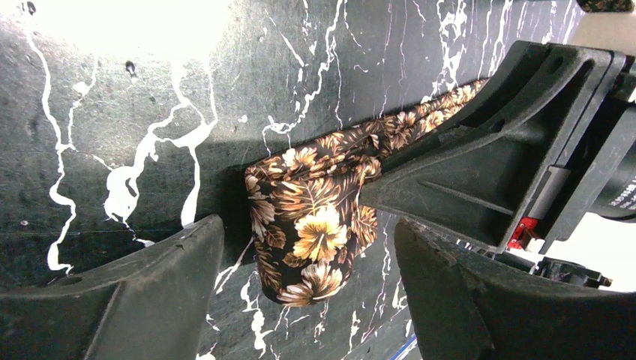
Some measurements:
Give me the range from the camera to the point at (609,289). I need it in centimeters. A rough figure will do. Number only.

41

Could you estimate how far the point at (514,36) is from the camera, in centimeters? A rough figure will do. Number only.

35

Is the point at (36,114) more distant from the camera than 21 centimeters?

No.

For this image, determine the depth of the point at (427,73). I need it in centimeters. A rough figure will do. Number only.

24

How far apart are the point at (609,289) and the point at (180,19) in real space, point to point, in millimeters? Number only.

553

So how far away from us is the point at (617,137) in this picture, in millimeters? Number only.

131

